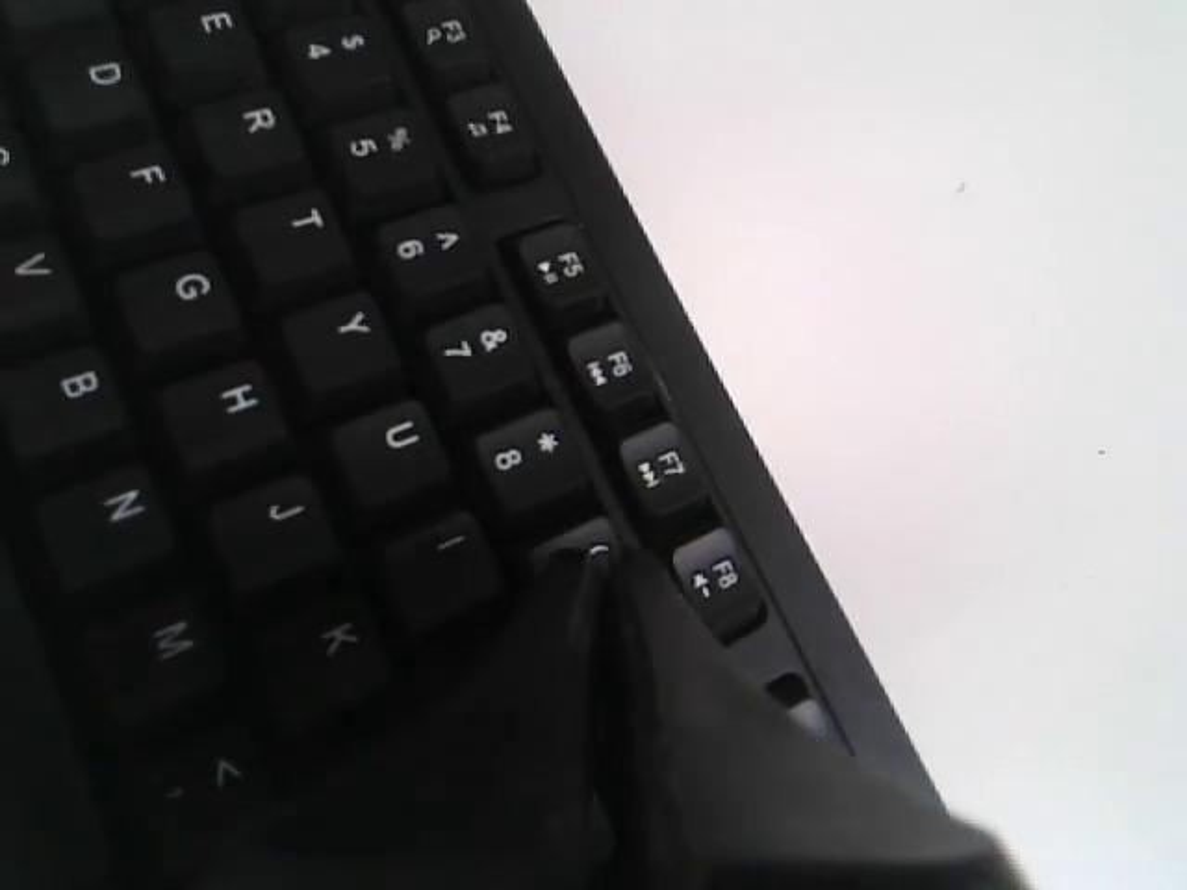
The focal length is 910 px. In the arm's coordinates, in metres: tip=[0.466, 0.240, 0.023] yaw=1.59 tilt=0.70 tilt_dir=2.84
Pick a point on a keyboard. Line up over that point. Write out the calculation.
Keyboard: pixel (353, 353)
Spot straight below the gripper: (571, 668)
Error right in the picture ≈ -0.035 m
Error up in the picture ≈ 0.046 m
Picture right, in the arm's axes = (cos(yaw), sin(yaw)) = (cos(1.59), sin(1.59)) = (-0.019, 1.000)
Picture up, in the arm's axes = (-sin(yaw), cos(yaw)) = (-1.000, -0.019)
Move = error right * picture right + error up * picture up = -0.035 * (-0.019, 1.000) + 0.046 * (-1.000, -0.019) = (-0.045, -0.036) m
Goal = tip + move = (0.466, 0.240) + (-0.045, -0.036) = (0.421, 0.204) m
Distance to move = sqrt((-0.045)^2 + (-0.036)^2) = 0.058 m
Already lined up (within 0.02 m)? 0.058 >= 0.02, so no
